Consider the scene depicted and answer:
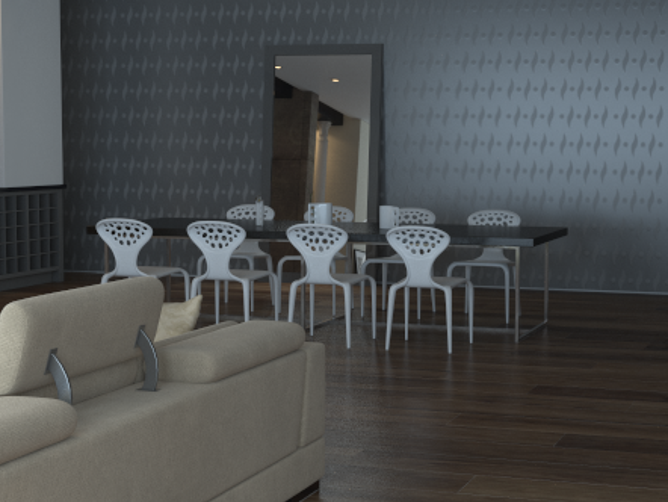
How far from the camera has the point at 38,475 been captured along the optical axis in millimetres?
3483

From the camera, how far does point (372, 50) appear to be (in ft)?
41.8

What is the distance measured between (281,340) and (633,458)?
183 cm

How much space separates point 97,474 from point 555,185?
9003mm

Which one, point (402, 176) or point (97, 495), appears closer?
point (97, 495)

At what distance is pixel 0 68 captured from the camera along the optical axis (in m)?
12.1

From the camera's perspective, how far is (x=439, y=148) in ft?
41.4

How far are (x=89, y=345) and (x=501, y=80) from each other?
347 inches

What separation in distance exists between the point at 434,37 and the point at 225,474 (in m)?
8.60

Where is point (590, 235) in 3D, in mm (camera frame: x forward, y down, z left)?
(12172, -146, -2354)

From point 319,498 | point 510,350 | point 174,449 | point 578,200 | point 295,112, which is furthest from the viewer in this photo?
point 295,112

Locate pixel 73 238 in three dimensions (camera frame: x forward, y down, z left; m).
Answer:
(14.11, -0.13, 2.67)

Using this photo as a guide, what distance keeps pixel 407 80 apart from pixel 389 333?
14.5 feet

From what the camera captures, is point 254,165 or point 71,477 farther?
point 254,165

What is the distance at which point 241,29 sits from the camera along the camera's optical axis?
1325 centimetres

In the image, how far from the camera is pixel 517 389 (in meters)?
7.44

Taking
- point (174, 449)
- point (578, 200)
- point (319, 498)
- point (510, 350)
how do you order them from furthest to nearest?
point (578, 200)
point (510, 350)
point (319, 498)
point (174, 449)

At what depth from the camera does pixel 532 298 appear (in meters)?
11.7

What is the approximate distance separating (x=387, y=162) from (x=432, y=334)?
11.8 ft

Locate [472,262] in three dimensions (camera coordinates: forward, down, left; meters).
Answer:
(10.21, 0.09, -1.06)

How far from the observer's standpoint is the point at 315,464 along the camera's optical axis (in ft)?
17.3

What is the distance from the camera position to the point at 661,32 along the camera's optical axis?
38.7 ft

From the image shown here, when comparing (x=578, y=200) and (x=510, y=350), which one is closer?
(x=510, y=350)
